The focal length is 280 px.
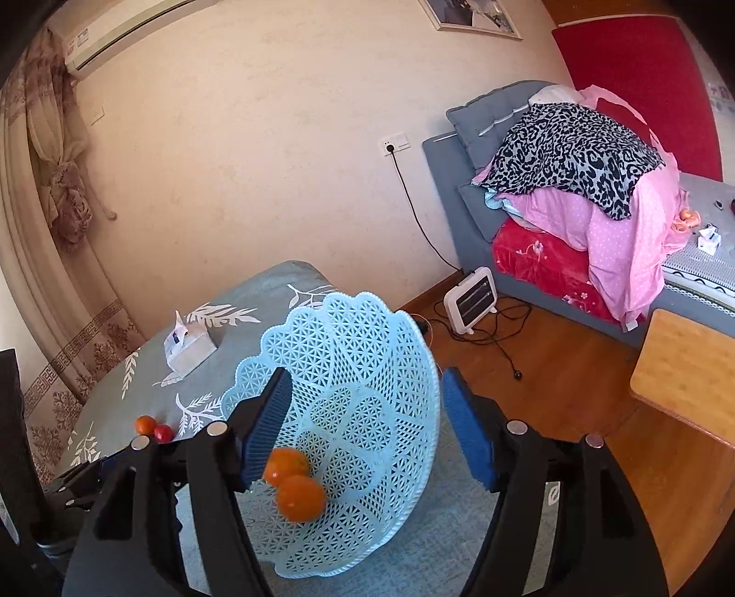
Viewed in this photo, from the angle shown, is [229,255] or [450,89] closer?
[229,255]

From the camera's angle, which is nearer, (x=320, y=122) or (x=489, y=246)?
(x=320, y=122)

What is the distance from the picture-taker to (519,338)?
1150 mm

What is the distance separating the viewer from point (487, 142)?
1.205 metres

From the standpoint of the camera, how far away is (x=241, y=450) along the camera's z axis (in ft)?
0.230

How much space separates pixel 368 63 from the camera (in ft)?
3.604

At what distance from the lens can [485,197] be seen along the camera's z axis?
1.238 metres

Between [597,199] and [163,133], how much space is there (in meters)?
1.737

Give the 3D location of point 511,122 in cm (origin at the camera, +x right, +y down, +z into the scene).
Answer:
(83.4, -101.6, 121.3)

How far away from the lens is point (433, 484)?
0.514ft

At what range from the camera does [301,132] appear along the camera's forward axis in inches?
43.94

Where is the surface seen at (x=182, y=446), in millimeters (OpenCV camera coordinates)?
(-59, 47, 68)

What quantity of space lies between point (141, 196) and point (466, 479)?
4.657ft

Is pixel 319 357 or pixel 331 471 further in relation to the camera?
pixel 319 357

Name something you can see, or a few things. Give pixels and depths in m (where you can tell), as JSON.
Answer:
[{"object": "wooden stool", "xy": [689, 372]}, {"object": "heater", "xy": [471, 306], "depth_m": 1.297}]

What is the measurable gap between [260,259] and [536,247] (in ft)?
4.087

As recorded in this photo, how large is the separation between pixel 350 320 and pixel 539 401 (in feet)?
3.239

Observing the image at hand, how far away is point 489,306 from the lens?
1355 millimetres
